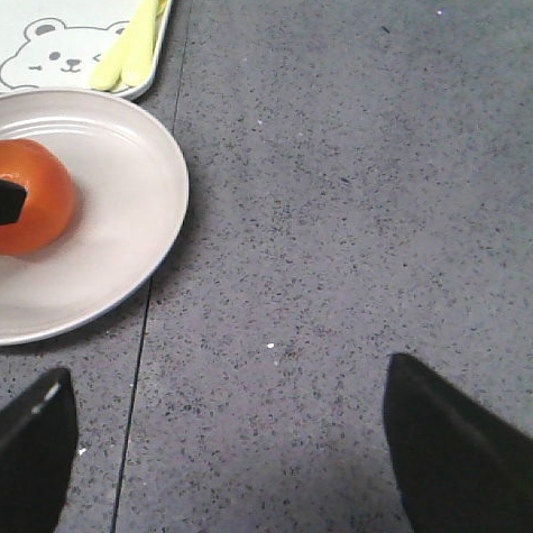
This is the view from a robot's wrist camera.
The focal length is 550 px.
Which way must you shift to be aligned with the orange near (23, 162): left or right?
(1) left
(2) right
1

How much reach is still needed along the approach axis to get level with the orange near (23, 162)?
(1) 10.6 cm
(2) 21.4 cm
2

